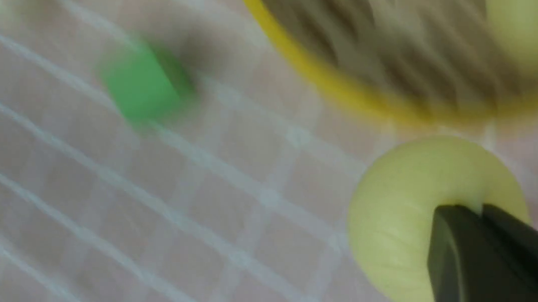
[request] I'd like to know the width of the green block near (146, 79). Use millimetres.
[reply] 41 mm
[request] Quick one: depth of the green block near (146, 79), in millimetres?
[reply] 247 mm
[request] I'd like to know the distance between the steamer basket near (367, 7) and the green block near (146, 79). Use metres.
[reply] 0.124 m
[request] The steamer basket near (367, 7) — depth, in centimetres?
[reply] 23.9 cm
